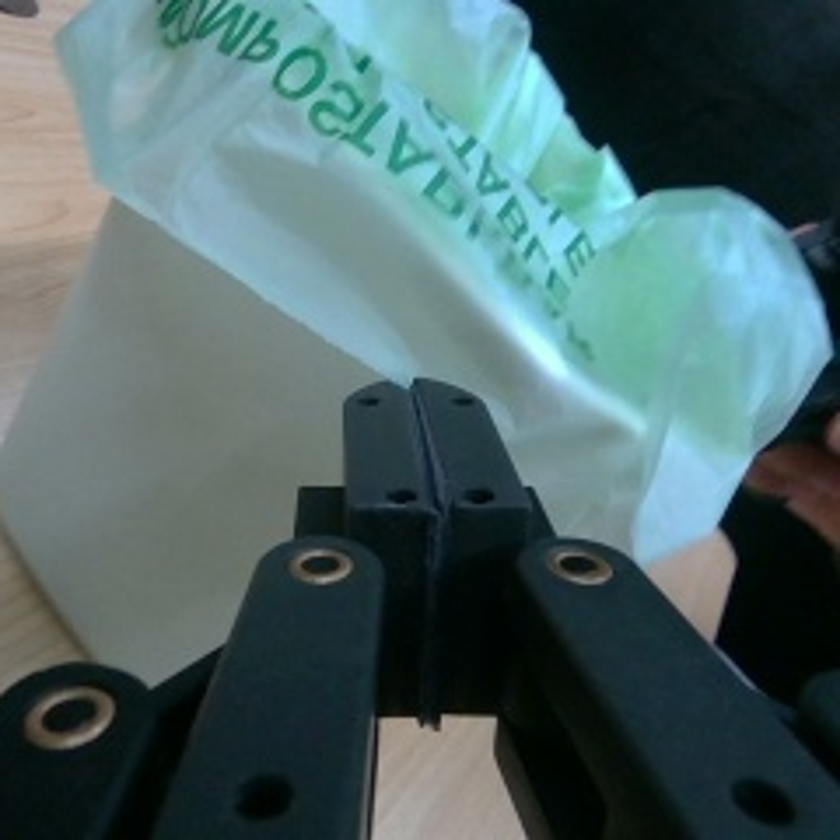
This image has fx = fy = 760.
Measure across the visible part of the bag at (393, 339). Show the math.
Real size ≈ 17.9 cm
Edges: (54, 339), (827, 339)
Size in pixels = 827 − 54 = 773 px
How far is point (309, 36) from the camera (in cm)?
13.7
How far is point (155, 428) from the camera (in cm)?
17.1
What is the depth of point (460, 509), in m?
0.08
